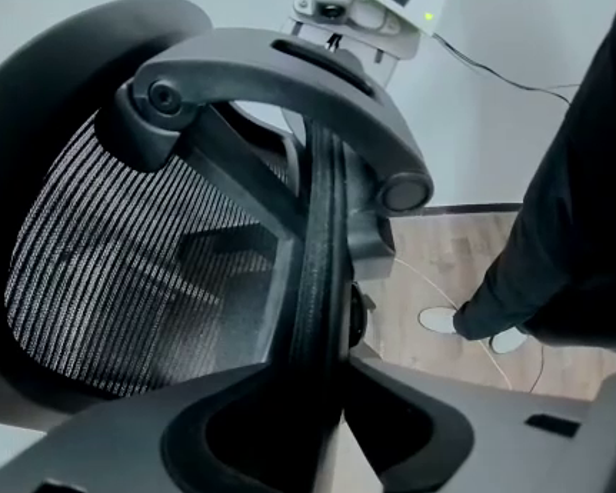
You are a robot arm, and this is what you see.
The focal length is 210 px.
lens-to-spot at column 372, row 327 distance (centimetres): 97.3
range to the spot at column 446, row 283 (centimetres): 96.2
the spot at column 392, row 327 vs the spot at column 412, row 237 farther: spot at column 412, row 237
